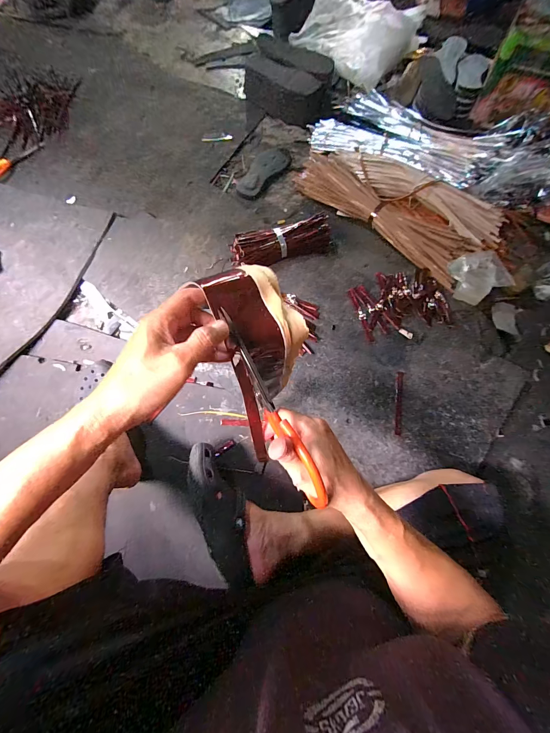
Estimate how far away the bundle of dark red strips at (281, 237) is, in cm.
76.7
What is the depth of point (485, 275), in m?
0.727
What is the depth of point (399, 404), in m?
0.653
